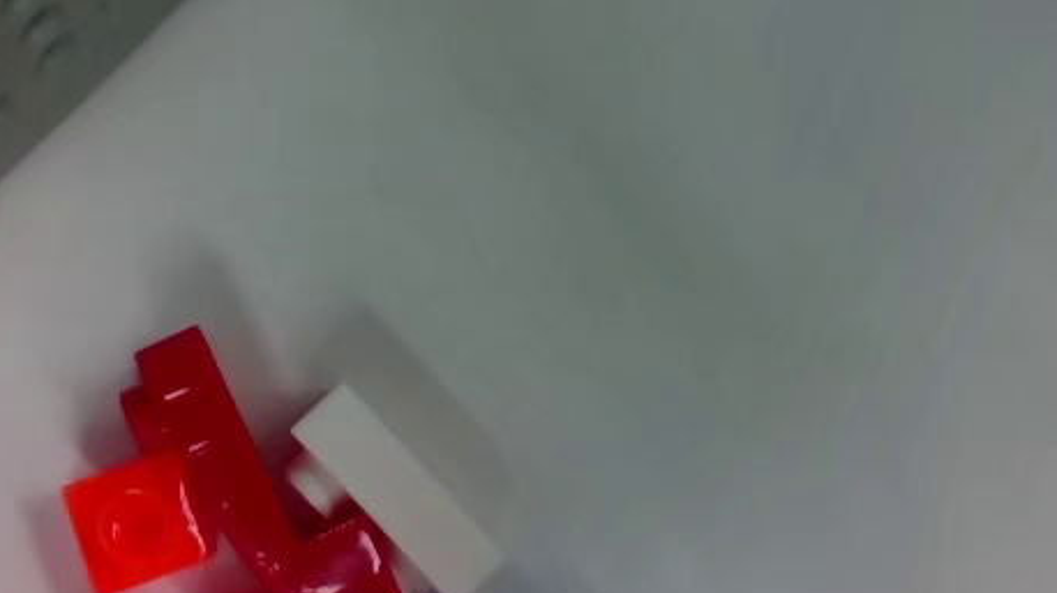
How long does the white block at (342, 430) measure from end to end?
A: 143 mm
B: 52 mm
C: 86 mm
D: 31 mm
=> D: 31 mm
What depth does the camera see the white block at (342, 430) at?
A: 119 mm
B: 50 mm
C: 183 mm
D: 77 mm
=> C: 183 mm
